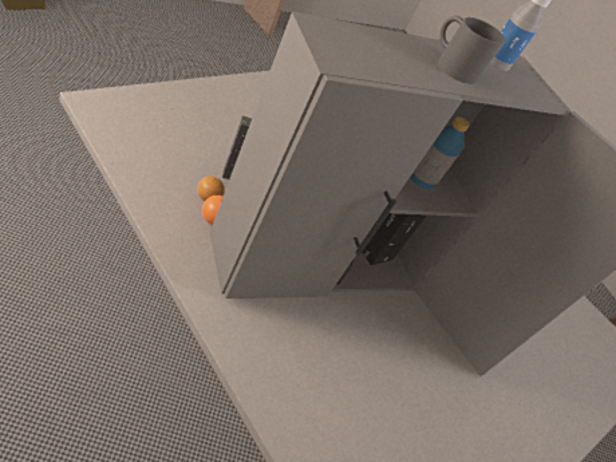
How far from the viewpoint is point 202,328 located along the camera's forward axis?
1117 millimetres

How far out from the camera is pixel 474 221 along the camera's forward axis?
48.02 inches

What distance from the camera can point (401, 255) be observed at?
1448mm

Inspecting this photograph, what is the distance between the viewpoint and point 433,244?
133.4 cm

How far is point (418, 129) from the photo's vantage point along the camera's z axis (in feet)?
3.011

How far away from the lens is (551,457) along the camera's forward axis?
1.235m

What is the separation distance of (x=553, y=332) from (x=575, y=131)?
678 mm

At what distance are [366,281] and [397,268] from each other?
0.114m

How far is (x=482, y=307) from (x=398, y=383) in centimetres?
25.4

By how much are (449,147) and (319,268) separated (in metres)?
0.364

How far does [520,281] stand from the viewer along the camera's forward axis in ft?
3.829

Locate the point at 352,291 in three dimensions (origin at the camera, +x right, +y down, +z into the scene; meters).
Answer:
(0.106, 0.143, 1.331)

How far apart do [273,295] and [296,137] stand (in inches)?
18.03

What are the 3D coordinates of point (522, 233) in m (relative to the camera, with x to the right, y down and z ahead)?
(0.431, 0.004, 1.137)

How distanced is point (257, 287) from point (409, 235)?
41.1cm

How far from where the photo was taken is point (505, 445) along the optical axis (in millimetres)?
1211

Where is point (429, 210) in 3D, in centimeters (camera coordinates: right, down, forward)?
(24.9, -4.2, 114.9)

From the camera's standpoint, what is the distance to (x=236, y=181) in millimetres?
1118
